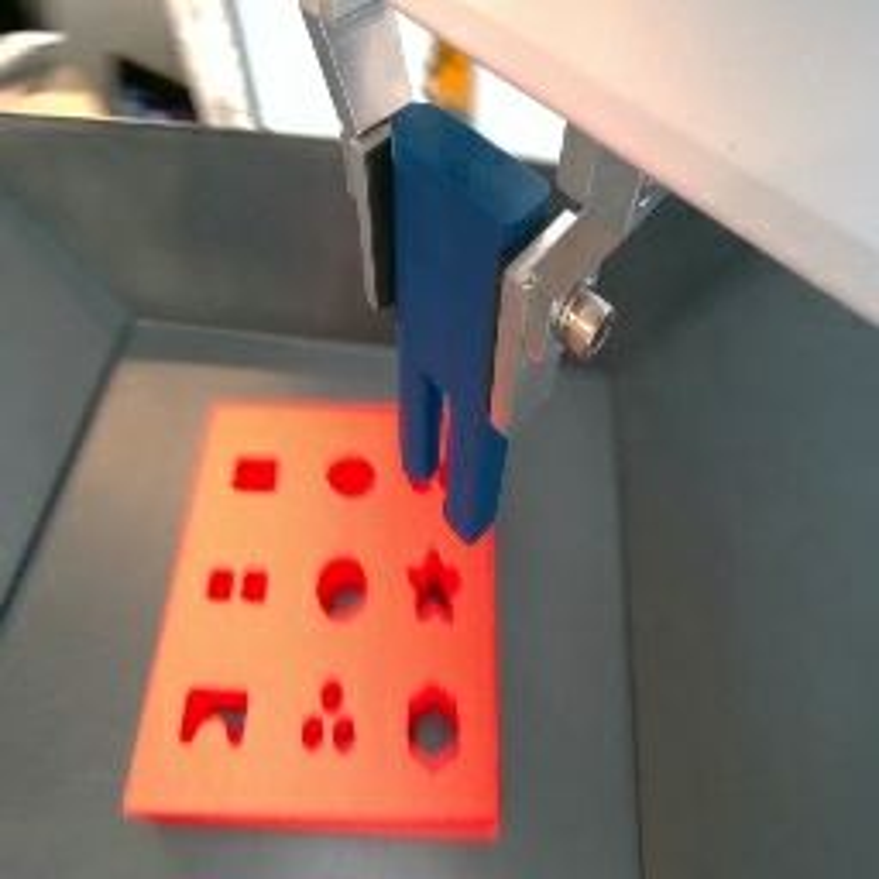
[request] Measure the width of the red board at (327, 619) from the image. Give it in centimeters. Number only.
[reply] 23.0
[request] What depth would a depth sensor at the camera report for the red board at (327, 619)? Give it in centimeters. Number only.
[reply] 37.1
